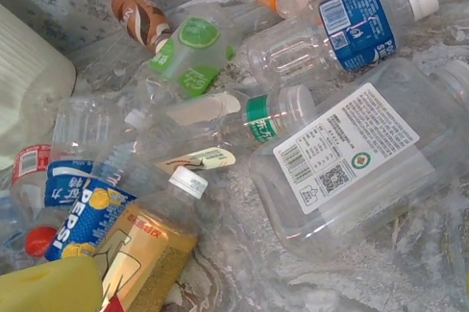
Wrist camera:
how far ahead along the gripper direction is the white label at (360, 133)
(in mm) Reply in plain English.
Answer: 152 mm more.
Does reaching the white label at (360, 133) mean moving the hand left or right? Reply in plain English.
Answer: Confirmed: right.
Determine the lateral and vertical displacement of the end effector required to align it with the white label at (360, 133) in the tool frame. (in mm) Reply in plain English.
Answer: Move the gripper 53 mm to the right and 36 mm down.
